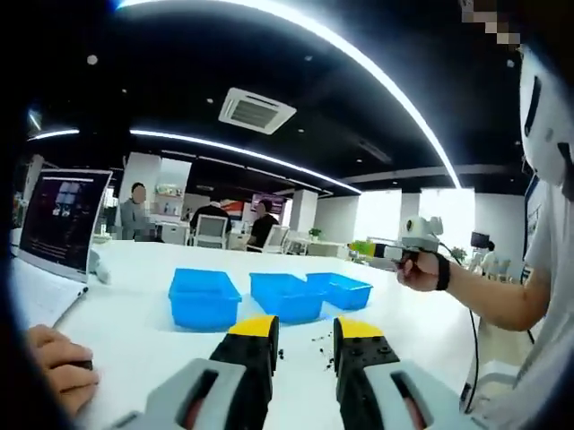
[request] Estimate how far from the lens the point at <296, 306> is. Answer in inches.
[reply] ~13.1 inches
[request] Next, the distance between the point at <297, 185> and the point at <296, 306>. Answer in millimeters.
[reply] ~5135 millimeters
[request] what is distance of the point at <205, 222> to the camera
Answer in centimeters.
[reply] ~240.6 centimeters
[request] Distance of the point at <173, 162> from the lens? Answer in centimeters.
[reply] ~314.4 centimeters
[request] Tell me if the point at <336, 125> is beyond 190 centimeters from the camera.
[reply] yes
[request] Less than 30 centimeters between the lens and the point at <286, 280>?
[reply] no
